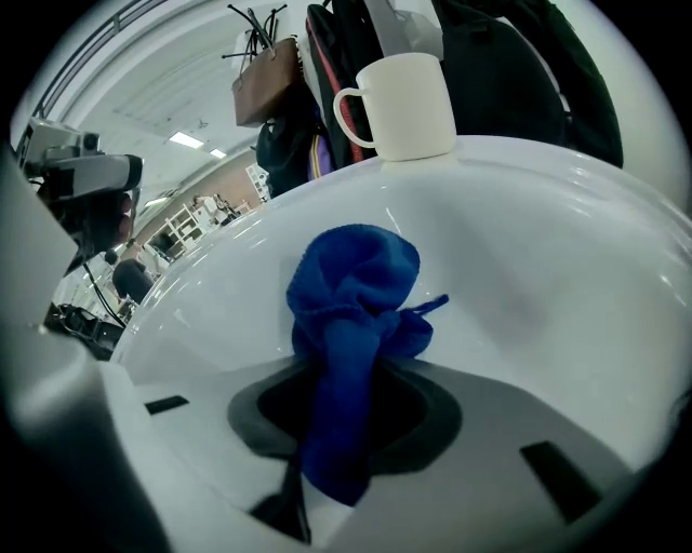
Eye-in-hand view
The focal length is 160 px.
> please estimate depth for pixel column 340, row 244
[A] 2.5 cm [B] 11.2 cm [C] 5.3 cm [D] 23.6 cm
B
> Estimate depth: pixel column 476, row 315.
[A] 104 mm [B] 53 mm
A
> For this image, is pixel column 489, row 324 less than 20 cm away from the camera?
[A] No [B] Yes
B
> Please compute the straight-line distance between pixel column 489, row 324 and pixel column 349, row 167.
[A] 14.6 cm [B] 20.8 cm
B
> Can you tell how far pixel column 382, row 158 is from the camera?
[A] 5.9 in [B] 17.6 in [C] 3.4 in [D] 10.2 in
A
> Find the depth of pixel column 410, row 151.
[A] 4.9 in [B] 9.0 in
A
